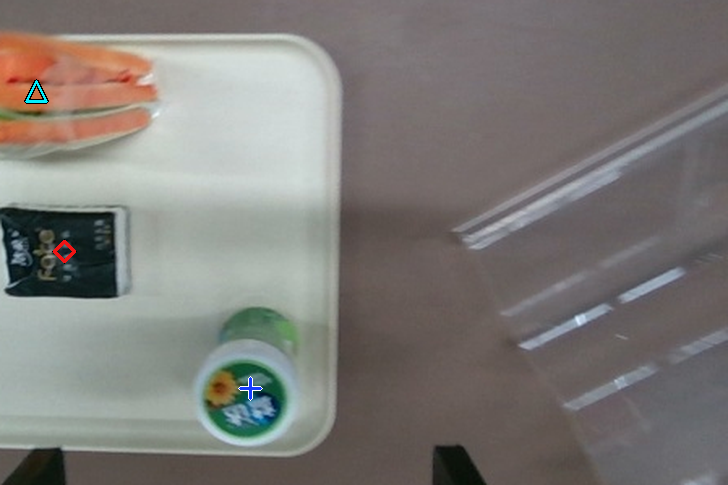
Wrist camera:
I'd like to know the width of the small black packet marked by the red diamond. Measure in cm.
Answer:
around 7.2 centimeters
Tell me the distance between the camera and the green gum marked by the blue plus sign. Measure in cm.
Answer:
around 32.5 centimeters
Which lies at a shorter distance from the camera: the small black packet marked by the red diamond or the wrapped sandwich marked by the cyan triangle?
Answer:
the wrapped sandwich
